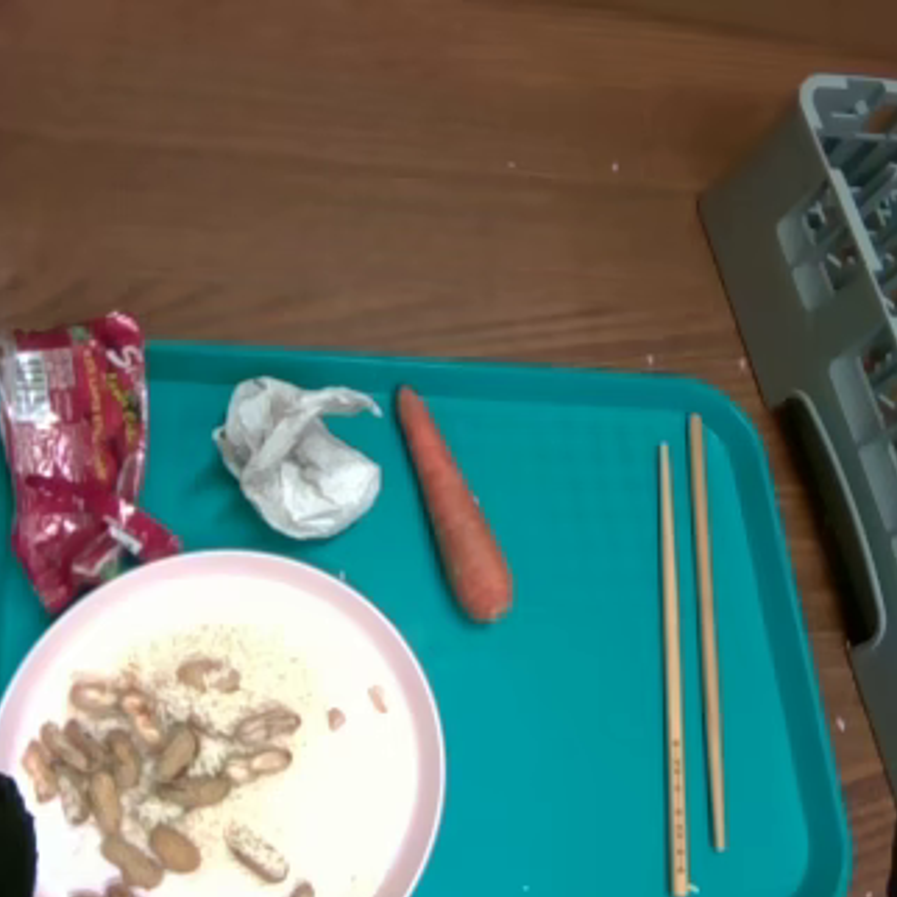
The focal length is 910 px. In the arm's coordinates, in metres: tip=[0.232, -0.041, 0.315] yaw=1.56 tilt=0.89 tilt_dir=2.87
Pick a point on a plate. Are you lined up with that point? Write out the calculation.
Plate: pixel (260, 597)
Spot straight below the gripper: (227, 861)
Error right in the image ≈ 0.003 m
Error up in the image ≈ 0.112 m
Image right, in the arm's axes = (cos(yaw), sin(yaw)) = (cos(1.56), sin(1.56)) = (0.011, 1.000)
Image up, in the arm's axes = (-sin(yaw), cos(yaw)) = (-1.000, 0.011)
Move = error right × image right + error up × image up = 0.003 × (0.011, 1.000) + 0.112 × (-1.000, 0.011) = (-0.112, 0.004) m
Goal = tip + move = (0.232, -0.041) + (-0.112, 0.004) = (0.120, -0.037) m
Length of the move = √((-0.112)² + 0.004²) = 0.112 m
Lined up (within 0.02 m)? 0.112 ≥ 0.02, so no
